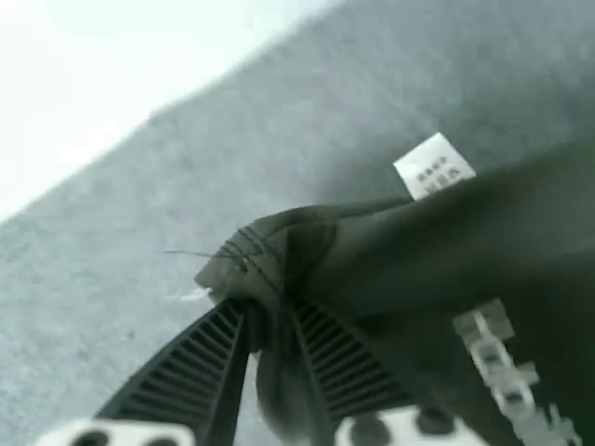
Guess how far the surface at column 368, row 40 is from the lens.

23.2 centimeters.

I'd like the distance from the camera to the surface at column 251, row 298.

About 12.5 centimeters.

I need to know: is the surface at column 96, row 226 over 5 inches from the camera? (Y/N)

Y

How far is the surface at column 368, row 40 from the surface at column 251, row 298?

Approximately 17.2 centimeters.

